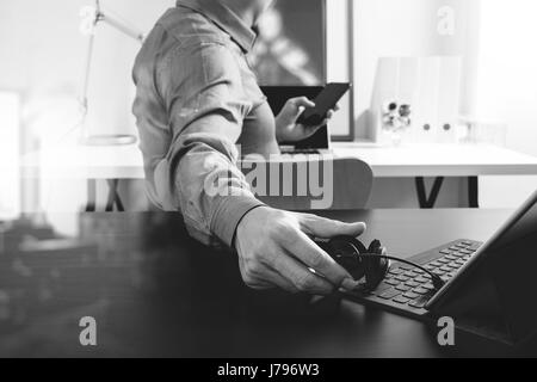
Depth reading at the smartphone?
235 centimeters
So how far away from us is the black earphone cup at (347,254) in this picture?
109 centimeters
Estimate how far from the lens the point at (131,308) is.
102 centimeters
i need the depth for the point at (85,29)
301 centimeters
What's the distance to the point at (300,68) from the camera position?
305 centimeters
Give me the depth of the point at (413,121).
297 centimeters
